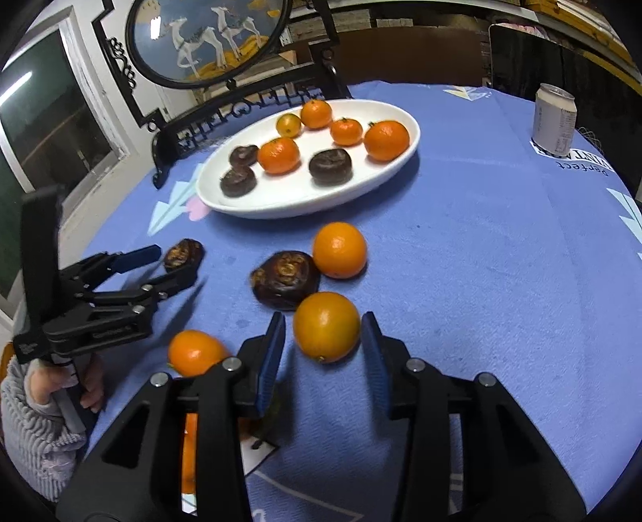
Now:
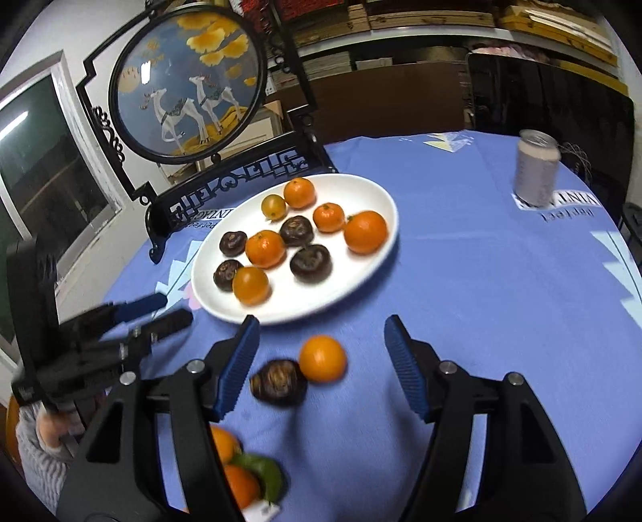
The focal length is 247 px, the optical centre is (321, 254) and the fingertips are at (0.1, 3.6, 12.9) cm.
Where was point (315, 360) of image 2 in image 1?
[331, 247]
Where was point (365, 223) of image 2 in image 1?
[388, 129]
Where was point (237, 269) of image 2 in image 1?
[248, 172]
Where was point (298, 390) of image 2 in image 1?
[309, 284]
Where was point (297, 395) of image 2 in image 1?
[307, 291]
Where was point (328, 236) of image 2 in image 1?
[346, 148]
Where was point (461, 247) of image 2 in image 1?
[481, 170]
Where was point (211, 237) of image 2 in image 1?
[220, 151]
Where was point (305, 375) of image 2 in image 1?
[318, 266]
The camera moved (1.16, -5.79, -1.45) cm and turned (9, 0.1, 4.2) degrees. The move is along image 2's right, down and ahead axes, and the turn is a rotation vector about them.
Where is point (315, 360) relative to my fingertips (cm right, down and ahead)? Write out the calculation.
In image 1: (331, 247)
Lens distortion: too large to triangulate
Estimated depth: about 16.4 cm
Right of the camera: about -0.4 cm
Down from the camera: about 7.5 cm
Offset = (right, down, depth) - fingertips = (-0.4, 7.5, 16.4) - (0.1, 3.6, 12.9) = (-0.5, 3.9, 3.5) cm
Between the fingers? no
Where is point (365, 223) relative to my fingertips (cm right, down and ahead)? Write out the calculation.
In image 1: (388, 129)
Lens distortion: too large to triangulate
Estimated depth: about 23.2 cm
Right of the camera = (x - centre x) * depth / focal length = (365 - 321) * 23.2 / 247 = 4.1 cm
Down from the camera = (y - centre y) * depth / focal length = (223 - 254) * 23.2 / 247 = -2.9 cm
Offset = (right, down, depth) - fingertips = (4.1, -2.9, 23.2) - (0.1, 3.6, 12.9) = (4.0, -6.5, 10.3) cm
Between the fingers? no
